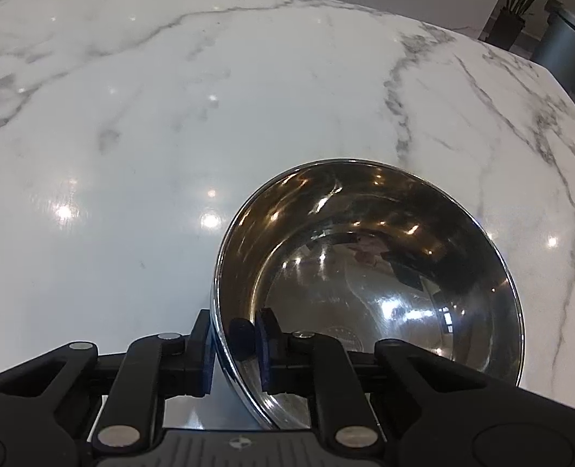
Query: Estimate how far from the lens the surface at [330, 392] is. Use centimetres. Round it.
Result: Approx. 7 cm.
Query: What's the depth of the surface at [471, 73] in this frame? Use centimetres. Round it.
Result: Approx. 43 cm.
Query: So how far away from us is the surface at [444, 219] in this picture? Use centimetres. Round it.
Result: Approx. 17 cm.
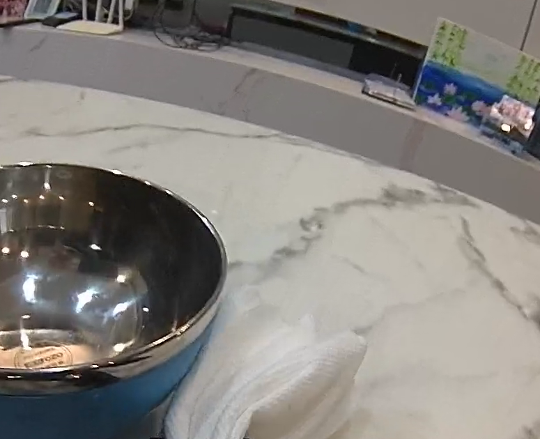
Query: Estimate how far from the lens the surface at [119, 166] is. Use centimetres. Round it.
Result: Approx. 40 cm.
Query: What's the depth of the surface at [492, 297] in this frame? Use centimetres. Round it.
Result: Approx. 37 cm.
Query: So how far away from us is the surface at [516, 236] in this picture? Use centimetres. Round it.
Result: Approx. 50 cm.
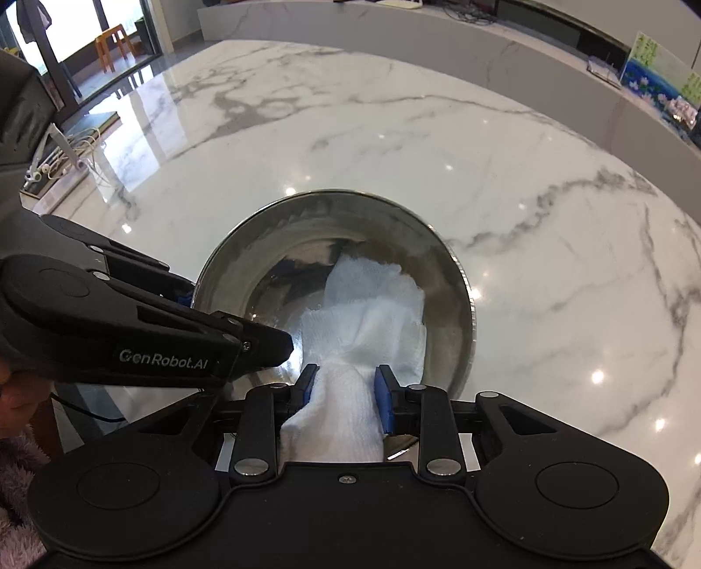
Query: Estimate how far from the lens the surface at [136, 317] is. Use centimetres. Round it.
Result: Approx. 8 cm.
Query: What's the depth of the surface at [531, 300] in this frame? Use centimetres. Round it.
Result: Approx. 23 cm.
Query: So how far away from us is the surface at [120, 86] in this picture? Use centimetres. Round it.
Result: Approx. 169 cm.
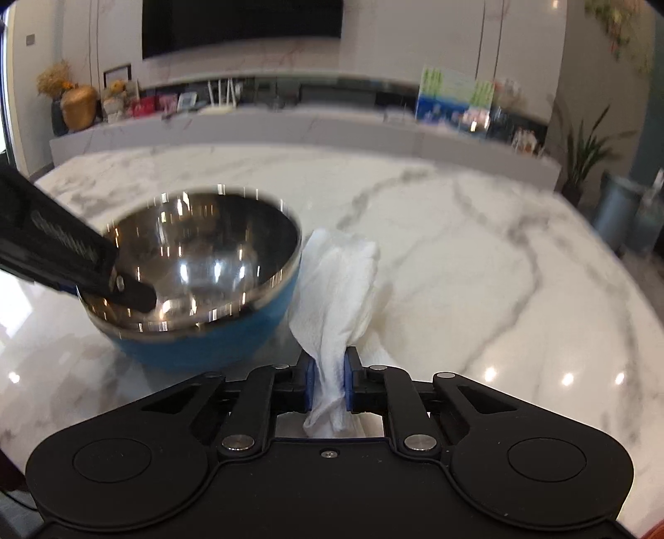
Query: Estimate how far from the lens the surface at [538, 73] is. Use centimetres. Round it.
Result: Approx. 113 cm.
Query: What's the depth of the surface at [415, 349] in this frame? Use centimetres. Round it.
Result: Approx. 23 cm.
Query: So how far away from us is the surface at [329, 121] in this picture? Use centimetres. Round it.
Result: Approx. 103 cm.
